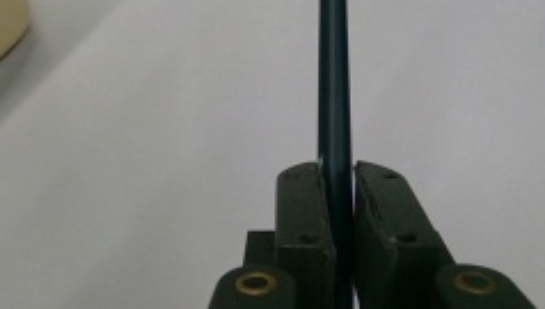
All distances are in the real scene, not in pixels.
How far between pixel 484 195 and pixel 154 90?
140 mm

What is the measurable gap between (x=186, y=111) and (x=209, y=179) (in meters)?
0.033

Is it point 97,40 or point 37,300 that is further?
point 97,40

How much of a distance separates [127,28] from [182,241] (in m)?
0.105

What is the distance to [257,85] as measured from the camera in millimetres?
212

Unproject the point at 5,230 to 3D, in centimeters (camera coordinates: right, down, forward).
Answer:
(-10.3, 2.9, 19.3)

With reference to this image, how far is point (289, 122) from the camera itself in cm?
20.3

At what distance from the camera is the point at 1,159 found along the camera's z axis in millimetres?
206

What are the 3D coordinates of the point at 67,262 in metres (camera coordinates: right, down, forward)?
(-0.076, 0.040, 0.185)

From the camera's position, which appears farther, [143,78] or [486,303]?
[143,78]

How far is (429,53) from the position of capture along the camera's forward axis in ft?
0.696

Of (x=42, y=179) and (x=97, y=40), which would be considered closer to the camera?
(x=42, y=179)

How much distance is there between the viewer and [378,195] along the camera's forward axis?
0.298 feet

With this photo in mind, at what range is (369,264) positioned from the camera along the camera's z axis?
8.5 centimetres

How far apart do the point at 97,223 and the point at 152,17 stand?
98 millimetres

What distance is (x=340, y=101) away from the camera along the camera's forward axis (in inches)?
3.78

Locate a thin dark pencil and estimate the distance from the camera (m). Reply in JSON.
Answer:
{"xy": [333, 40], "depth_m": 0.097}

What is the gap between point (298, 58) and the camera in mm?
216
